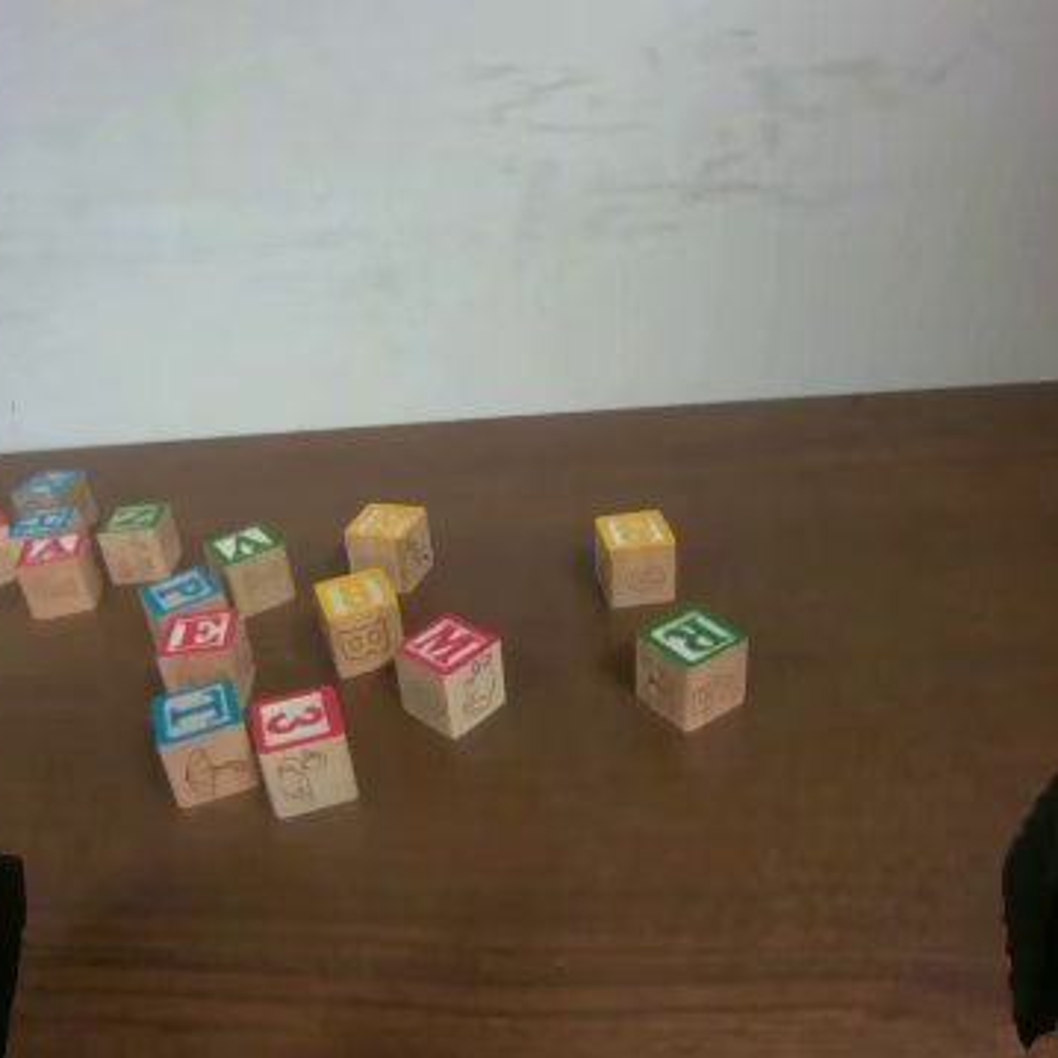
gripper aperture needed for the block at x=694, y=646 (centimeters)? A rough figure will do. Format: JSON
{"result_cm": 4}

